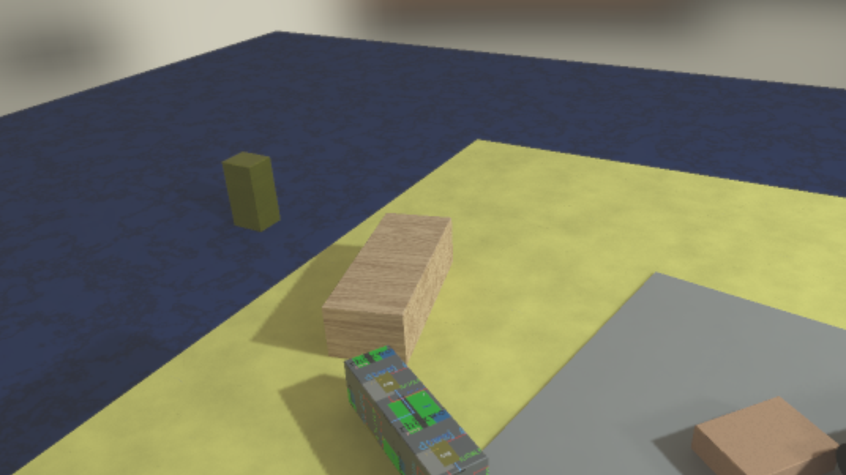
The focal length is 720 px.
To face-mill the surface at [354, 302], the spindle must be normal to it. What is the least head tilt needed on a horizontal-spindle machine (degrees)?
88°.
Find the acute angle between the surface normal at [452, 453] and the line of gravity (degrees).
0°.
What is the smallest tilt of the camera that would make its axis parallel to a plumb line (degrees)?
62°.
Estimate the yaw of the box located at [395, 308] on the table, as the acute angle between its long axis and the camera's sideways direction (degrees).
75°.
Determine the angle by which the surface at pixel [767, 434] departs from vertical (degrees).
90°.
